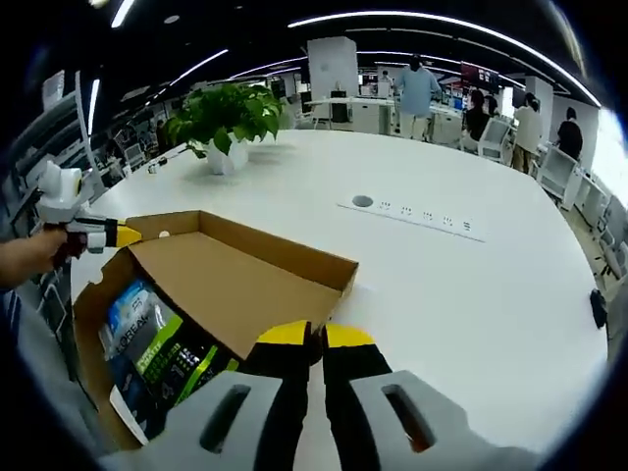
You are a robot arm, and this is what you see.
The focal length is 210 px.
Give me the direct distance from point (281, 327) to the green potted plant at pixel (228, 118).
55.0 centimeters
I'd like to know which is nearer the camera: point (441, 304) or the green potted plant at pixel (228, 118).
point (441, 304)
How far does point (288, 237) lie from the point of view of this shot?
32.9 centimeters
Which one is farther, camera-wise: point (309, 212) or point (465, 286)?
point (309, 212)
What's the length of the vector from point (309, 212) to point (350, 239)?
10.4 centimeters
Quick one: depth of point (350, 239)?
31.4 centimeters
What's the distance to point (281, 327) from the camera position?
10.1 centimeters
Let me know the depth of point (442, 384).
13.5 centimeters
